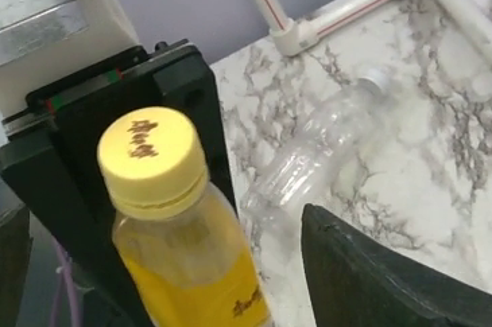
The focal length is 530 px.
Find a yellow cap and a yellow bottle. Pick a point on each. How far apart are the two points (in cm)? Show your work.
Yellow cap: at (148, 151), depth ~ 15.0 cm
Yellow bottle: at (178, 238), depth ~ 16.4 cm
Gap across the image ~ 2.8 cm
Depth gap = 16.4 - 15.0 = 1.4 cm
Total distance = sqrt(gap across the image**2 + depth gap**2) = sqrt(2.8**2 + 1.4**2) = 3.1 cm
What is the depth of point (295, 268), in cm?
52.6
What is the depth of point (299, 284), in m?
0.51
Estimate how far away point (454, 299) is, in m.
0.08
